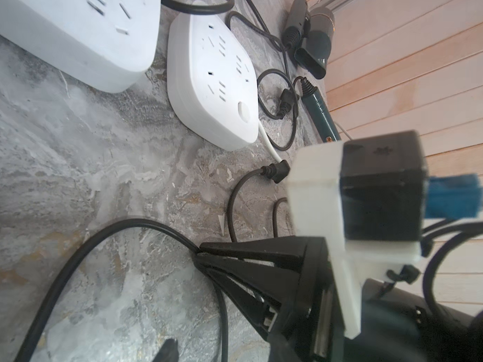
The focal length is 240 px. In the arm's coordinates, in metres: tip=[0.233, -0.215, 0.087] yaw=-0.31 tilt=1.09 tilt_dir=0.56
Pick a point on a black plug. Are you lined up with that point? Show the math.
Black plug: pixel (287, 100)
Spot straight below the gripper: (131, 327)
Offset right in the picture: about 0.213 m
Offset up in the picture: about 0.274 m
Picture right, in the arm's axes = (cos(yaw), sin(yaw)) = (cos(-0.31), sin(-0.31)) = (0.952, -0.305)
Picture up, in the arm's axes = (-sin(yaw), cos(yaw)) = (0.305, 0.952)
Move = offset right * picture right + offset up * picture up = 0.213 * (0.952, -0.305) + 0.274 * (0.305, 0.952) = (0.286, 0.196) m
Target = tip + move = (0.233, -0.215) + (0.286, 0.196) = (0.519, -0.019) m
Length of the move = sqrt(0.286^2 + 0.196^2) = 0.347 m
Lined up (within 0.02 m)? 0.347 >= 0.02, so no
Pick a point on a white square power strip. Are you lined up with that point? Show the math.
White square power strip: pixel (211, 69)
Spot straight below the gripper: (131, 327)
Offset right in the picture: about 0.027 m
Offset up in the picture: about 0.174 m
Picture right, in the arm's axes = (cos(yaw), sin(yaw)) = (cos(-0.31), sin(-0.31)) = (0.952, -0.305)
Picture up, in the arm's axes = (-sin(yaw), cos(yaw)) = (0.305, 0.952)
Move = offset right * picture right + offset up * picture up = 0.027 * (0.952, -0.305) + 0.174 * (0.305, 0.952) = (0.079, 0.157) m
Target = tip + move = (0.233, -0.215) + (0.079, 0.157) = (0.312, -0.058) m
Length of the move = sqrt(0.079^2 + 0.157^2) = 0.176 m
Lined up (within 0.02 m)? 0.176 >= 0.02, so no
